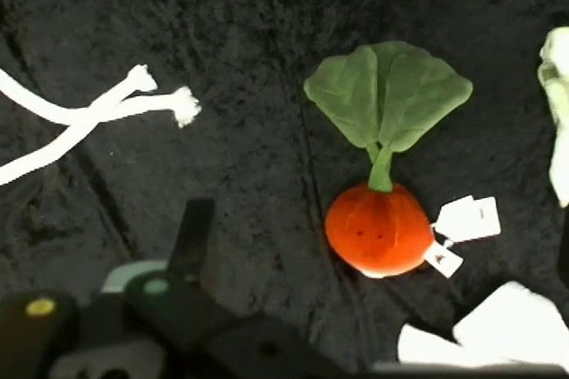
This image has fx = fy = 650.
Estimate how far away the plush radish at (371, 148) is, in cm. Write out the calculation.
Physical span ≈ 18.0 cm
Opposite edges: (343, 259), (400, 41)
Span in pixels = √((400 − 343)² + (259 − 41)²) = 225 px
Distance = focal length × physical span ÷ span in pixels = 650 × 18.0 ÷ 225 = 52.0 cm
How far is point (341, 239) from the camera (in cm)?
51.2
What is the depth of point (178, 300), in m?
0.111
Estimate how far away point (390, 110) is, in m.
0.501
